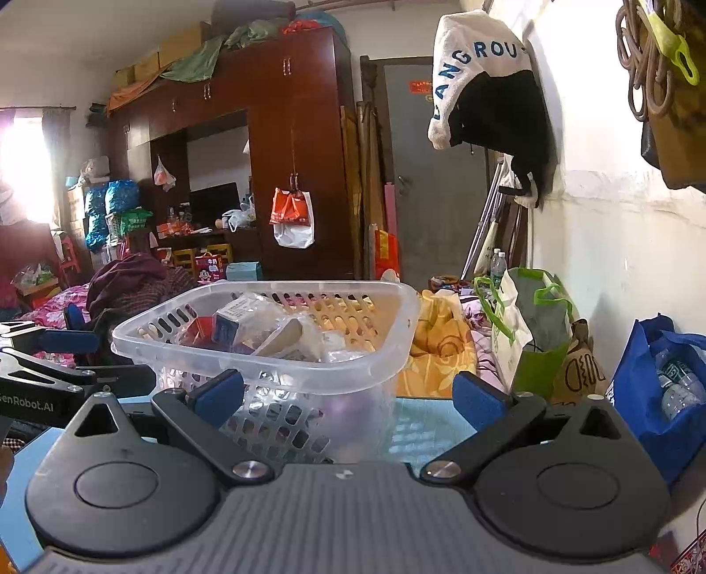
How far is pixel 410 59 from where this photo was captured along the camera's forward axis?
7.360 ft

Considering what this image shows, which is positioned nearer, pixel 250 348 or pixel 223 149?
pixel 250 348

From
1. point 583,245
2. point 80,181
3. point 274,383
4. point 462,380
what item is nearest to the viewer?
point 462,380

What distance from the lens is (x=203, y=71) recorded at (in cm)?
215.6

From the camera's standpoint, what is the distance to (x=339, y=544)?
0.040 meters

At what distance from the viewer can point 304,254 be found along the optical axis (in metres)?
2.535

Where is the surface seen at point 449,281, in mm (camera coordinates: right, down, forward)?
(536, -75, 1708)

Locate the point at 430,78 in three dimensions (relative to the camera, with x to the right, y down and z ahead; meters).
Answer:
(0.651, -1.739, 2.170)

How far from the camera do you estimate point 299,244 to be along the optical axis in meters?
2.456

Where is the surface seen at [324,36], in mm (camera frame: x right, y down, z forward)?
(-193, -1976, 1943)

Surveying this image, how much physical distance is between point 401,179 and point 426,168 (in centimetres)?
22.5

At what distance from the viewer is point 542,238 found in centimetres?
119.9

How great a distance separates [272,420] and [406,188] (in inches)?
100.42

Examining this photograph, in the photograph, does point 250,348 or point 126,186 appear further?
point 126,186

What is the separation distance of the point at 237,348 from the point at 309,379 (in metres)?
0.127

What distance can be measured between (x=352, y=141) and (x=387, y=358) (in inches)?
98.30

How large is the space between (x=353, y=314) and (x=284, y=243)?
2.225 m

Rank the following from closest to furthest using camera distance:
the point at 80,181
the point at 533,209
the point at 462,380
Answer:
the point at 462,380, the point at 533,209, the point at 80,181

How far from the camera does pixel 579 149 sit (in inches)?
29.52

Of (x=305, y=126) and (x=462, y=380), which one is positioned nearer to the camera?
(x=462, y=380)

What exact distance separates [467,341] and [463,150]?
1.985 meters

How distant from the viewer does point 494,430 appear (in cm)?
6.9

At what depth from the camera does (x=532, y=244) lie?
52.19 inches
